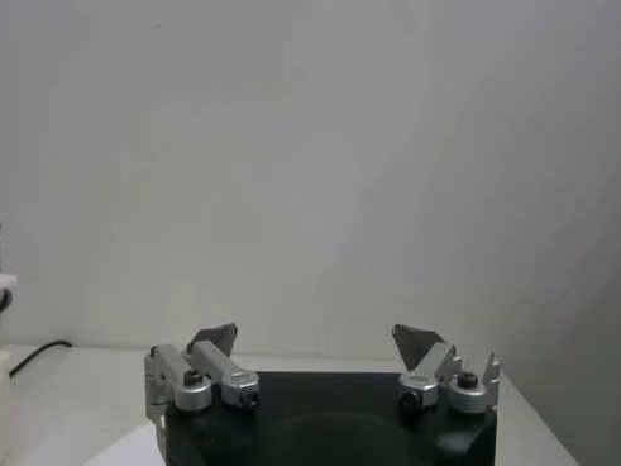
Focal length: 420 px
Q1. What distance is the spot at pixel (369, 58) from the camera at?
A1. 21.3 in

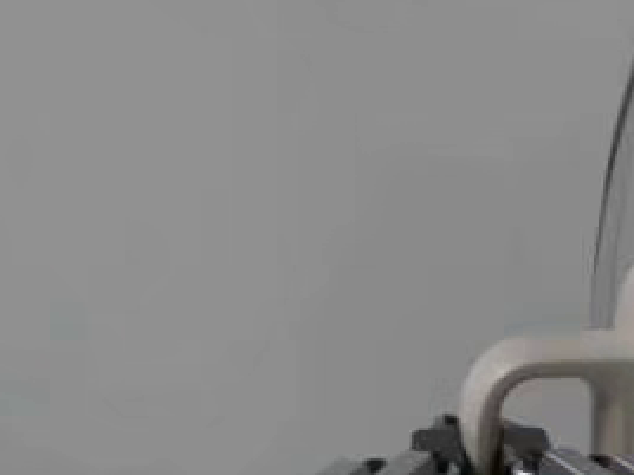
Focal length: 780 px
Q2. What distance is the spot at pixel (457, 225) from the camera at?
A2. 19.5 in

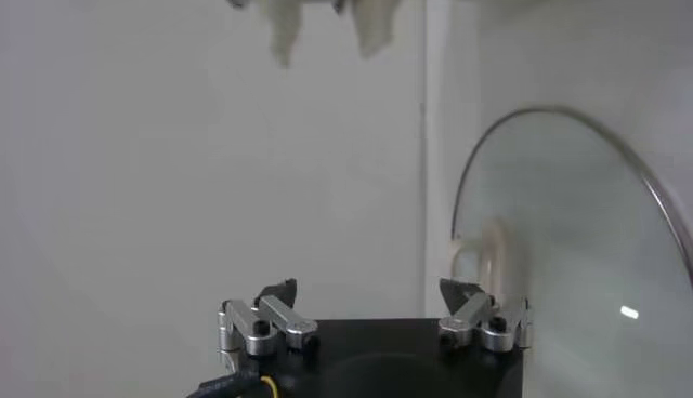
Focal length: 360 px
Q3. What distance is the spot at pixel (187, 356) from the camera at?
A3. 22.2 in

